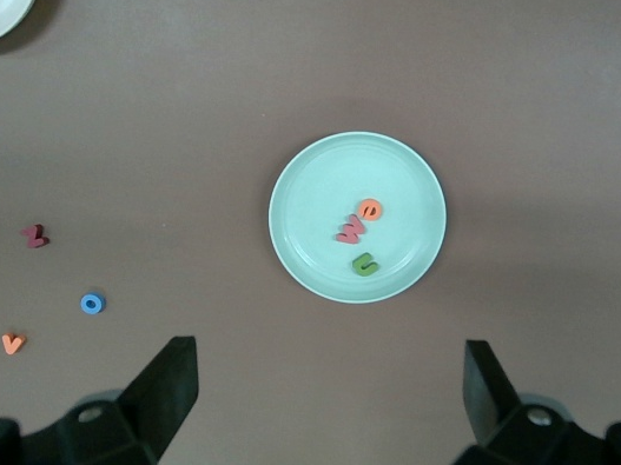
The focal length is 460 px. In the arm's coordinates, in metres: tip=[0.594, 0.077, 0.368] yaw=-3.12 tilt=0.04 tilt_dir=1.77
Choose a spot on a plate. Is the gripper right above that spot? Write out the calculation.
Plate: at (347, 170)
Where the gripper would land: (350, 188)
Offset right in the image ≈ -0.003 m
Offset up in the image ≈ 0.021 m
Image right, in the arm's axes = (cos(yaw), sin(yaw)) = (cos(-3.12), sin(-3.12)) = (-1.000, -0.022)
Image up, in the arm's axes = (-sin(yaw), cos(yaw)) = (0.022, -1.000)
Move = offset right · image right + offset up · image up = -0.003 · (-1.000, -0.022) + 0.021 · (0.022, -1.000) = (0.003, -0.021) m
Target = tip + move = (0.594, 0.077) + (0.003, -0.021) = (0.597, 0.056) m
Distance to move = √(0.003² + (-0.021)²) = 0.021 m
Lined up (within 0.02 m)? 0.021 ≥ 0.02, so no
